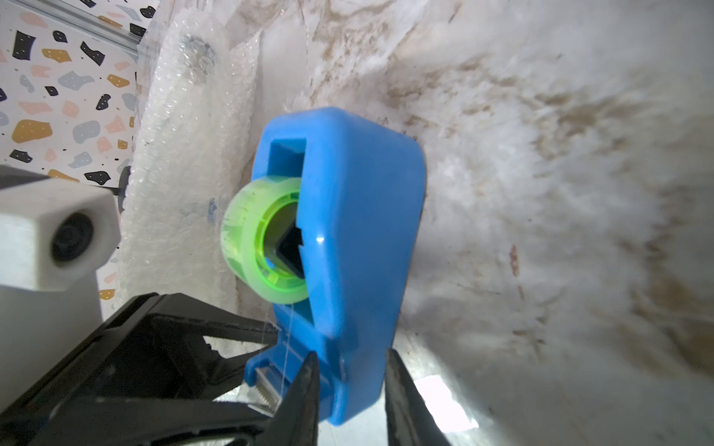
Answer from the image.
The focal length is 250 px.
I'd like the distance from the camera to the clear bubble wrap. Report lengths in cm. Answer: 19.2
